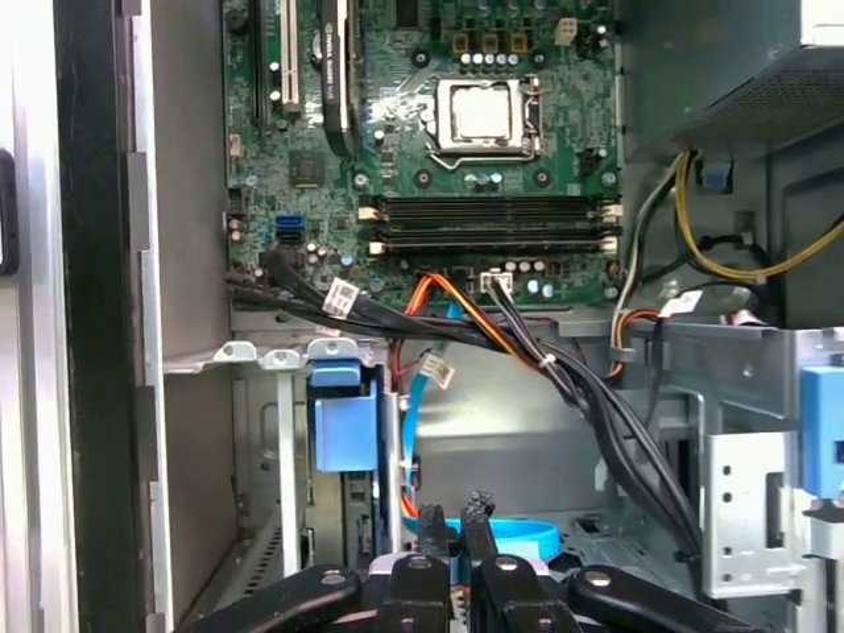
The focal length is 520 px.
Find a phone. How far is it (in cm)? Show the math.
Pixel: (9, 256)
Endpoints: (9, 154), (9, 274)
Apparent span = 274 - 154 = 120 px
True span ≈ 7.5 cm
Distance = focal length × true span / apparent span = 520 × 7.5 / 120 = 32.5 cm
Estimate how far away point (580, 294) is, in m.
0.34
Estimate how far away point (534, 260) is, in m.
0.33
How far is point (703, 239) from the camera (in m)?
0.35
